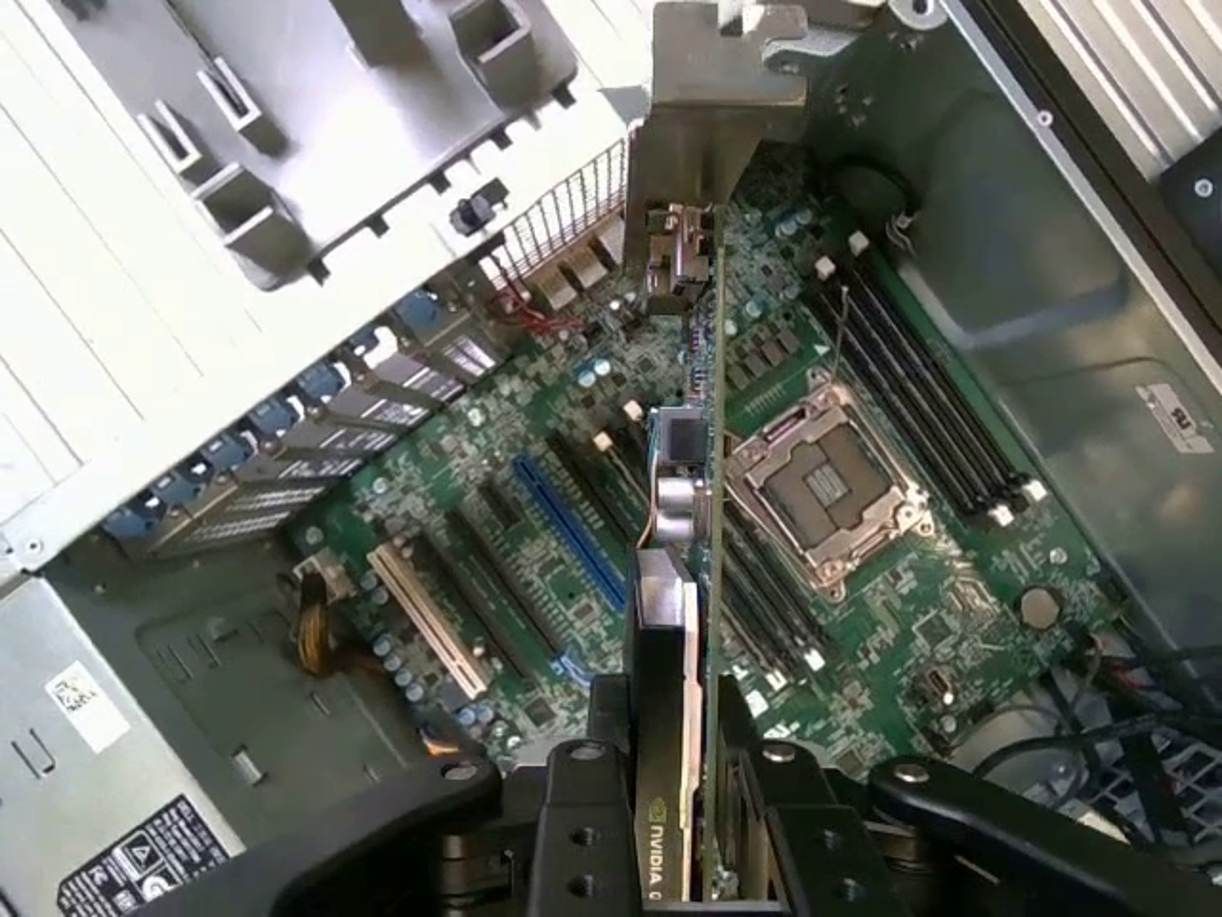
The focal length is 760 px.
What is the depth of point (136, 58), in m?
0.382
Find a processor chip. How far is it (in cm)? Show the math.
Location: (816, 478)
Opposite edges: (771, 424), (884, 545)
Apparent size = sqrt((884 - 771)**2 + (545 - 424)**2) = 166 px
True size ~ 8.2 cm
Distance = focal length * true size / apparent size = 760 * 8.2 / 166 = 37.5 cm
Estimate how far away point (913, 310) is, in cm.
37.6
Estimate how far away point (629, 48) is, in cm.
39.1
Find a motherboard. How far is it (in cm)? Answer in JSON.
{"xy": [909, 577], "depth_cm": 37.5}
